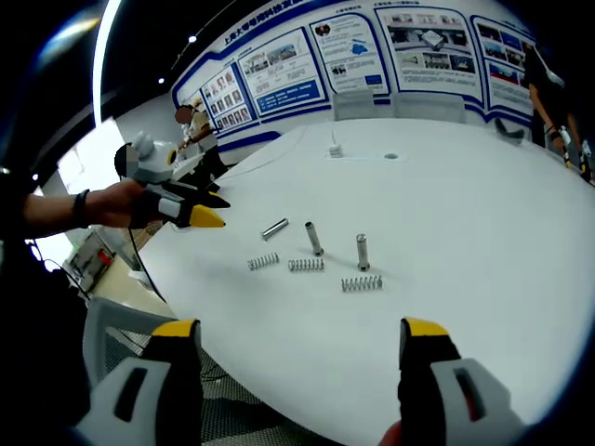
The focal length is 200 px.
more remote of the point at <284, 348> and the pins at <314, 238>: the pins at <314, 238>
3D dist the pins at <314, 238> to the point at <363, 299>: 109 mm
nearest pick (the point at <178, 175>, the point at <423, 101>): the point at <423, 101>
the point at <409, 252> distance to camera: 248 mm
